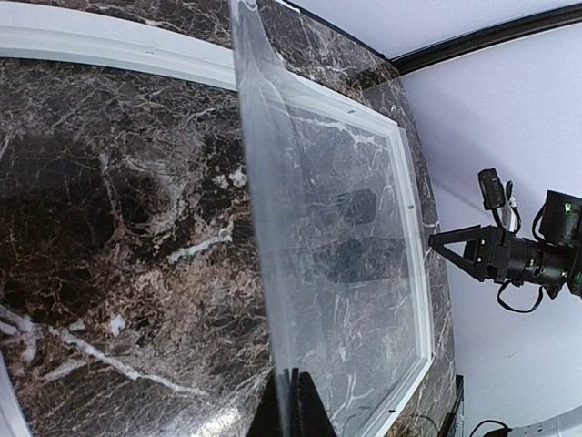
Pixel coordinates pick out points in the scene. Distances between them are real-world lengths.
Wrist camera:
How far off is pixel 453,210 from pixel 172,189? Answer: Roughly 58 cm.
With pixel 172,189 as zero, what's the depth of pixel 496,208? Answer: Roughly 20 cm.
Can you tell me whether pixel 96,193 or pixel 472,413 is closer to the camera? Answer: Pixel 96,193.
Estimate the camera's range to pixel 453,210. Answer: Roughly 57 cm.
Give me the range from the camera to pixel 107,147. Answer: Roughly 13 cm.
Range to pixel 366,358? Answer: Roughly 26 cm.
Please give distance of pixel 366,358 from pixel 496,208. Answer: Roughly 26 cm.
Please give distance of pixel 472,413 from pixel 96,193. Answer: Roughly 88 cm.
